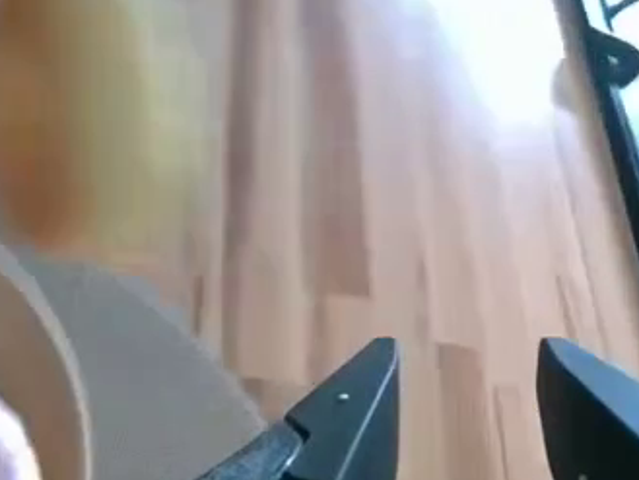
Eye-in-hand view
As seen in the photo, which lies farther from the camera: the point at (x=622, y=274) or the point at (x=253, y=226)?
the point at (x=622, y=274)
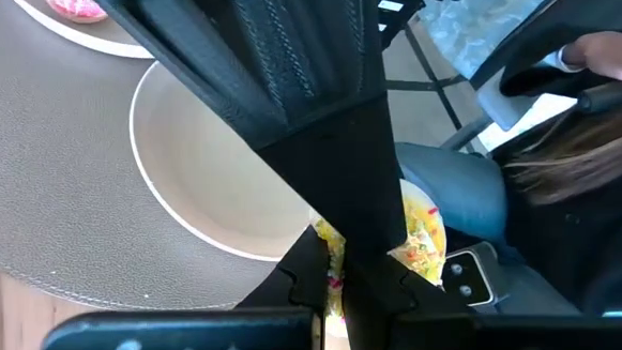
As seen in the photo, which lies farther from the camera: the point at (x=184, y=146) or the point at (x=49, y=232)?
the point at (x=184, y=146)
